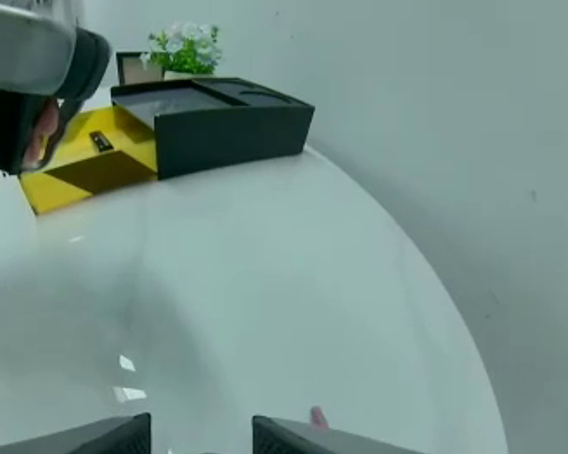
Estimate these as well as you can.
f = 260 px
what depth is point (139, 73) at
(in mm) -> Roughly 580 millimeters from the viewpoint.
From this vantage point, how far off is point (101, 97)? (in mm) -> Point (101, 97) sits about 566 millimeters away.
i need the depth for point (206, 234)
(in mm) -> I'd estimate 247 millimeters.
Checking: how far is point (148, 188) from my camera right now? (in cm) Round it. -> 28 centimeters or so.
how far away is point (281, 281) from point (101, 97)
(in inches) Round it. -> 27 inches or so.
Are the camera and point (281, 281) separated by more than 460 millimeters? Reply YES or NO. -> NO
